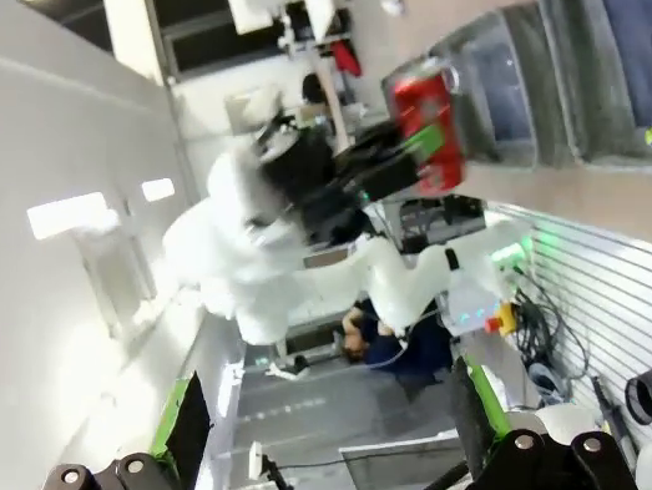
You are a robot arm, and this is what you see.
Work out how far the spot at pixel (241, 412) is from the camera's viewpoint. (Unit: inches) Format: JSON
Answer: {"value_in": 182.3}
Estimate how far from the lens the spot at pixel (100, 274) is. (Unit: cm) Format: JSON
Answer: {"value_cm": 293.4}
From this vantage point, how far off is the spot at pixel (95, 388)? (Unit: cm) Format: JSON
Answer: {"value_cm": 236.5}
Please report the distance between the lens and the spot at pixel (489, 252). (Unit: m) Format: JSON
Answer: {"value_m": 1.055}
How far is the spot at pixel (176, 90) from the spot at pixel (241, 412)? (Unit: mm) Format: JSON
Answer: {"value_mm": 4688}
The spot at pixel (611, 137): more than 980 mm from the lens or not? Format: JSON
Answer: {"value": false}
